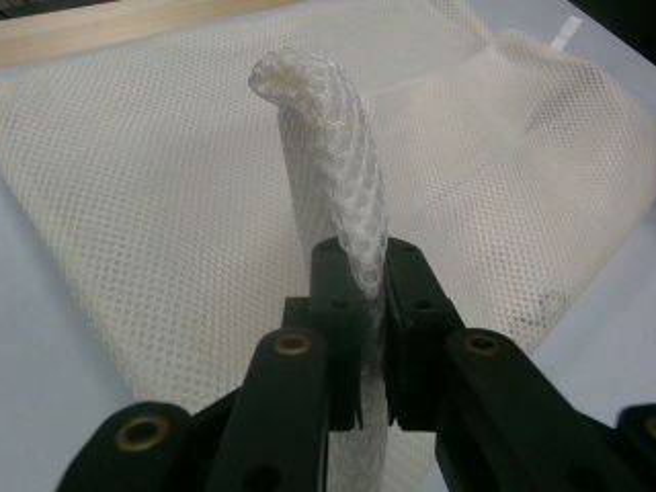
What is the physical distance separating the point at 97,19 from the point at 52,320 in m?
0.210

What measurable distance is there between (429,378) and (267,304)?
15.5 centimetres

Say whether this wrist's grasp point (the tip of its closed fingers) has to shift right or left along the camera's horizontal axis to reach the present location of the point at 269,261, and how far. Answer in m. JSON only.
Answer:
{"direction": "left", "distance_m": 0.039}

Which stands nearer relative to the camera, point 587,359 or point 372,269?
point 372,269

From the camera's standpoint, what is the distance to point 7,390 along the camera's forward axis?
18.1 cm

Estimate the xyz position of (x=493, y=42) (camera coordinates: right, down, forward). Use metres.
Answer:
(0.141, -0.175, 0.382)

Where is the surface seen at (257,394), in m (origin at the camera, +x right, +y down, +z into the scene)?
(-0.010, 0.020, 0.061)

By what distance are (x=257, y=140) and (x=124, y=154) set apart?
0.077 metres

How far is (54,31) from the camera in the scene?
27.8cm

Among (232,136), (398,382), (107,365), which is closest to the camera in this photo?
(398,382)

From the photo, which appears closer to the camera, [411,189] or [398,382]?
[398,382]

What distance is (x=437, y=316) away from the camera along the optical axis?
3.06 inches

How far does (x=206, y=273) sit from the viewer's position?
225 mm

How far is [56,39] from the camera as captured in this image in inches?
10.83

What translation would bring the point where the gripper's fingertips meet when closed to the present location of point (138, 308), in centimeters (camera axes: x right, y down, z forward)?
(-9.7, 2.2, 9.5)

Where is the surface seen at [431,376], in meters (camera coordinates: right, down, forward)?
(0.018, 0.023, 0.079)

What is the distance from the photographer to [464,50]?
1.221ft

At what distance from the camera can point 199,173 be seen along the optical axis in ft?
0.830

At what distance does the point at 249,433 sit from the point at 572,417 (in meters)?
0.041

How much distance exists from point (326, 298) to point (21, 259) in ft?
0.627

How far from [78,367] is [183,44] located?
216 millimetres

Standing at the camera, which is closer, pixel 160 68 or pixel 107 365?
pixel 107 365

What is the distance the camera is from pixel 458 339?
0.241ft

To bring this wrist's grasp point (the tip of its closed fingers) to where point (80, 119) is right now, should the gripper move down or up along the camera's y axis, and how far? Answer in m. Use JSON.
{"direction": "up", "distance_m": 0.079}

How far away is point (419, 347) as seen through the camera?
0.077 meters

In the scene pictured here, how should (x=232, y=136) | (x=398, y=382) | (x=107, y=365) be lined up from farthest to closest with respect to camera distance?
1. (x=232, y=136)
2. (x=107, y=365)
3. (x=398, y=382)

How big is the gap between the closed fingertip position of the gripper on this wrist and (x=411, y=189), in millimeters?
182
